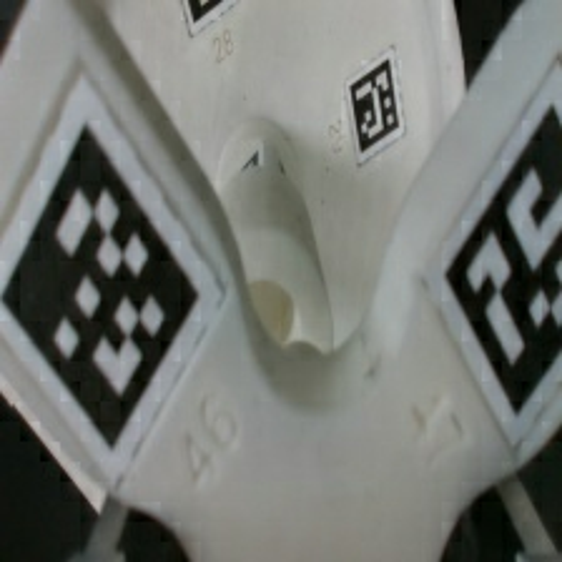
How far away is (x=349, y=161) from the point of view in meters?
0.202

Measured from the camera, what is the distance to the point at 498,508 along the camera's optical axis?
65mm

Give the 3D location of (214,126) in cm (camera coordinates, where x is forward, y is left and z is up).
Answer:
(19.3, 3.4, 4.1)

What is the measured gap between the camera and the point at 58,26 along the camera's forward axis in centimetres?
4.3

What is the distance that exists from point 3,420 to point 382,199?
0.216 meters

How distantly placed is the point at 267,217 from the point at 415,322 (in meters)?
0.071

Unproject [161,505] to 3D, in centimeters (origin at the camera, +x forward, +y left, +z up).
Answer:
(6.0, 1.9, -1.9)

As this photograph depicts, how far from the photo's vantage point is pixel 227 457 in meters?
0.059

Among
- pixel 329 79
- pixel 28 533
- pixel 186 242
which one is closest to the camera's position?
pixel 186 242

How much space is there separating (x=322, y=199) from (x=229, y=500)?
0.499 feet

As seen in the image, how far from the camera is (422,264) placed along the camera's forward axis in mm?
53

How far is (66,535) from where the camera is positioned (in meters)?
0.238

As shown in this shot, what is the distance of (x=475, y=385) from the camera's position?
0.058 metres

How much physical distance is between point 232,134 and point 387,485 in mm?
149

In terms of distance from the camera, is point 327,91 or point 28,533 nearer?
point 327,91

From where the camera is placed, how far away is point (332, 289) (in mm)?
216

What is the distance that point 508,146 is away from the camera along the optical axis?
50 mm

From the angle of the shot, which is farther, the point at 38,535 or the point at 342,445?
the point at 38,535

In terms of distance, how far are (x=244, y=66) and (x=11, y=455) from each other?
17.8 centimetres

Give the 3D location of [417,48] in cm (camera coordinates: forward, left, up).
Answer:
(19.2, -6.4, 6.2)

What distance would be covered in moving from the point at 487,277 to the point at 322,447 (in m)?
0.027

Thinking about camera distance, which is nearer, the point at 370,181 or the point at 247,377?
the point at 247,377

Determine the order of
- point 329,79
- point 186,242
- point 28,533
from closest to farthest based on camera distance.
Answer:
point 186,242 → point 329,79 → point 28,533
